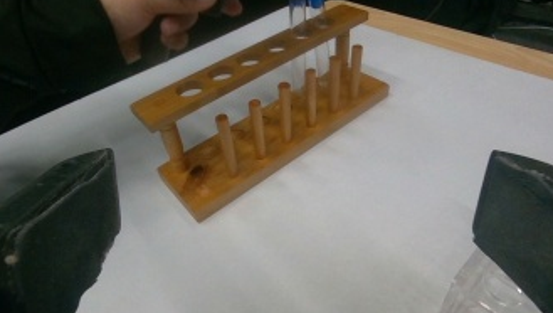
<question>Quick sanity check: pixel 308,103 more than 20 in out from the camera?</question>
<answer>No.</answer>
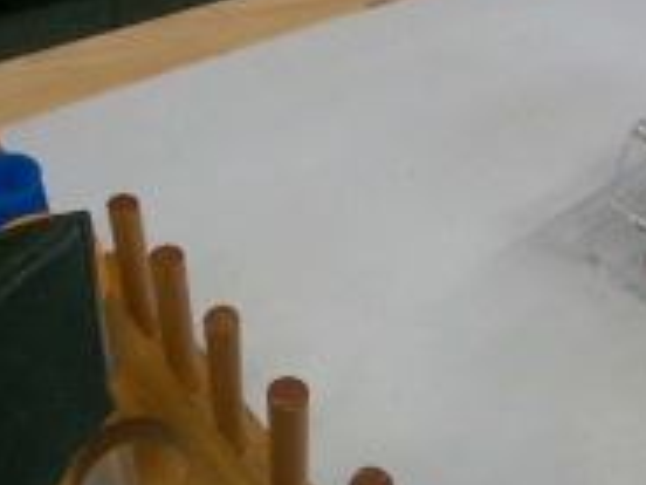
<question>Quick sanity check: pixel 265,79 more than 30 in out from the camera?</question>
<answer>No.</answer>
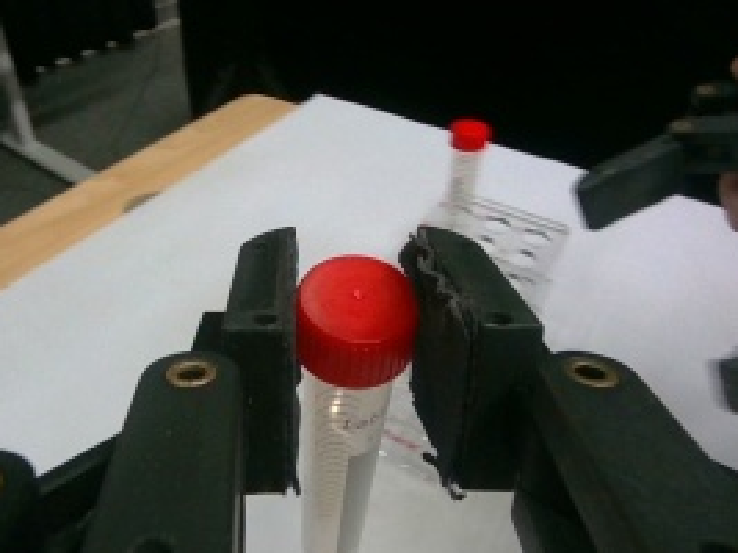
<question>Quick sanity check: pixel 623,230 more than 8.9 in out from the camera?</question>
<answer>Yes.</answer>
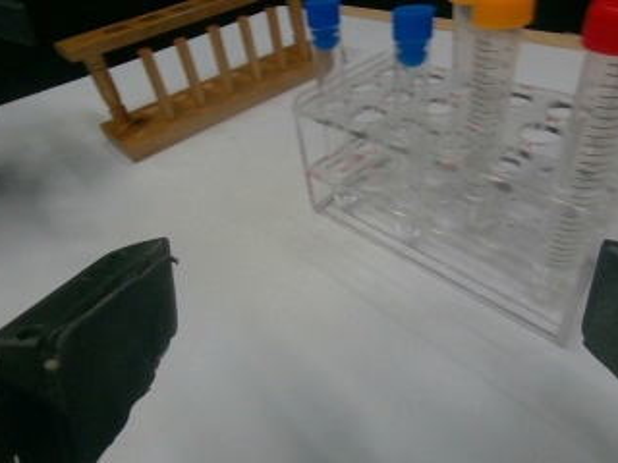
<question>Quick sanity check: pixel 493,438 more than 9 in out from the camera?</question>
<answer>No.</answer>
